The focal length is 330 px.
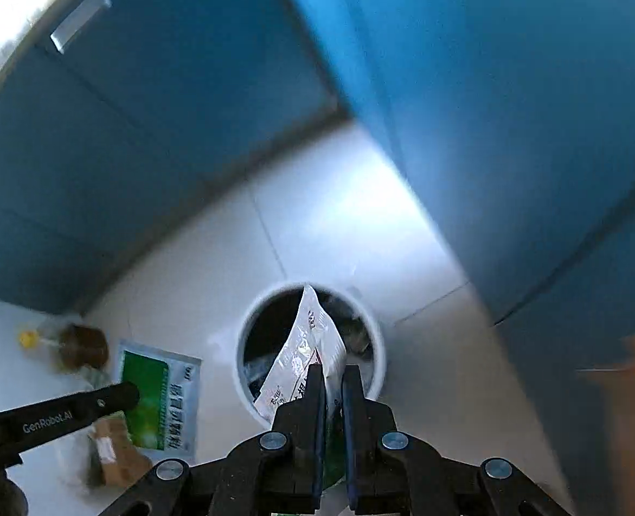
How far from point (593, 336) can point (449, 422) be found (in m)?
0.485

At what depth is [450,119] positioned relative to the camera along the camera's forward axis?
0.914 ft

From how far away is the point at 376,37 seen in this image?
307 millimetres

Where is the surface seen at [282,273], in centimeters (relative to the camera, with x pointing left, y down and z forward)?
(8.5, 3.8, 81.7)

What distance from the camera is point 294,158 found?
914mm

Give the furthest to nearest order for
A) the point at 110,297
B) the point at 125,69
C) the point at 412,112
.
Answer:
the point at 110,297 → the point at 125,69 → the point at 412,112

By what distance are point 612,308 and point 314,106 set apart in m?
0.837

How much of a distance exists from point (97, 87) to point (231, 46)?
288 mm

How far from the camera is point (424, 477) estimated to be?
0.190ft

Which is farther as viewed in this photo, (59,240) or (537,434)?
(59,240)

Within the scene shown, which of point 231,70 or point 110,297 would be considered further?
point 110,297

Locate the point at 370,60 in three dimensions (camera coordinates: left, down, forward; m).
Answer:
(-0.066, -0.262, 0.379)

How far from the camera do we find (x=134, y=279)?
3.306 feet

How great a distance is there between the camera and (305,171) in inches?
34.95

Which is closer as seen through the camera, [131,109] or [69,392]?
[131,109]

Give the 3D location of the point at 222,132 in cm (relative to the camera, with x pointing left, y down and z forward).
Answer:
(24.0, -31.9, 77.8)

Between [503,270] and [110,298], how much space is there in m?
1.192

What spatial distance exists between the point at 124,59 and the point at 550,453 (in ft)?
3.884

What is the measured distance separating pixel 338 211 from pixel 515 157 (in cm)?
62.0

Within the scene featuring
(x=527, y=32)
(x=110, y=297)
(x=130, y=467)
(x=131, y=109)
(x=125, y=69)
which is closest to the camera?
(x=527, y=32)

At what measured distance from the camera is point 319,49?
0.601m

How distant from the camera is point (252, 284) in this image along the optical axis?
840 mm

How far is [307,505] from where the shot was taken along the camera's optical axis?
6.1 centimetres
